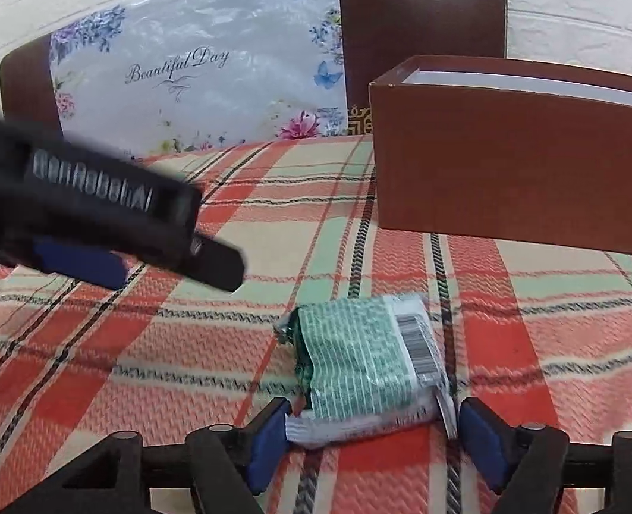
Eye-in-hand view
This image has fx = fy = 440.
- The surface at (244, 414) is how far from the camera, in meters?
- 0.167 m
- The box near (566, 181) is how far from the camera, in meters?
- 0.241 m
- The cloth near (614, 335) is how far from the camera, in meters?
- 0.174 m
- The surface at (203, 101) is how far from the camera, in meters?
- 0.587 m
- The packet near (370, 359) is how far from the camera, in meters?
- 0.129 m
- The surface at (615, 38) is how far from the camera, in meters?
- 0.452 m
